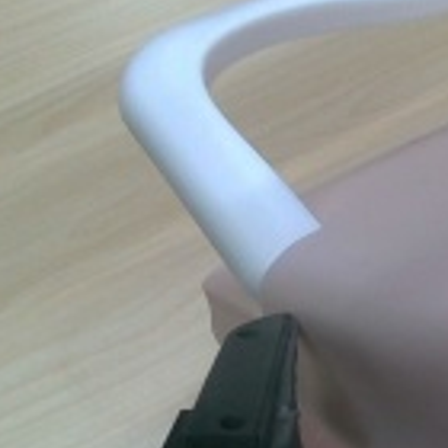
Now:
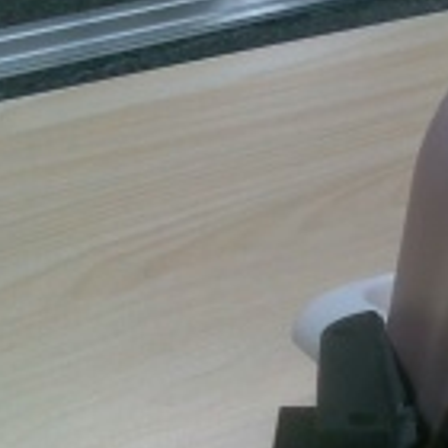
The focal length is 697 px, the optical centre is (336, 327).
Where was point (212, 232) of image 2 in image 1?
[100, 85]
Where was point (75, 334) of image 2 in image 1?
out of view
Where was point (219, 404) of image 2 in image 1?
[132, 228]
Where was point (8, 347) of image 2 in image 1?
out of view
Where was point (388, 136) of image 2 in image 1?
out of view
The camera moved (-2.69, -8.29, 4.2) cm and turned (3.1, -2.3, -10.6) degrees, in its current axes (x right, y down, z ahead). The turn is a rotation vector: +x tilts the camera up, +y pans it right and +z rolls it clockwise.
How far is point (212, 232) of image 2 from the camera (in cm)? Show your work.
Match in image 1: (100, 85)
Lens distortion: small
Without the rotation = (100, 85) rotated by (-3.1, 2.3, 10.6) degrees = (178, 93)
Shift in y = 93 − 232 = -139 px
Pixels from centre = 93 − 327 = -234 px
Depth = (focal length × move down − pixels from centre × move ahead) / shift = (697 × (-8.29) − (-234) × 4.2) / (-139) = (-5778.13 − (-982.8)) / (-139) = -4795.33 / (-139) = 34.5 cm
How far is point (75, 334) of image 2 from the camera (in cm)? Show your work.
Match in image 1: out of view, so can't triangulate
Estimated depth ≈ 31.8 cm
